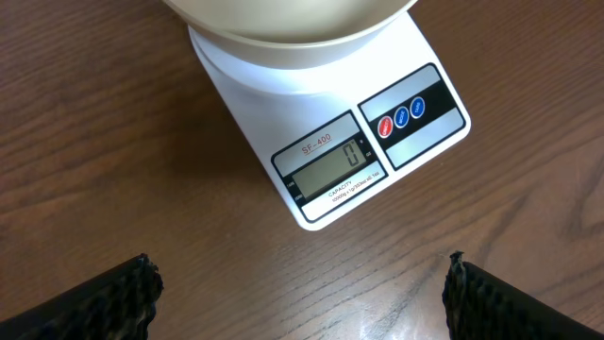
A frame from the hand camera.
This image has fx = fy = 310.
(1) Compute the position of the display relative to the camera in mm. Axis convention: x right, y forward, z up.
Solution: 24, 216, 5
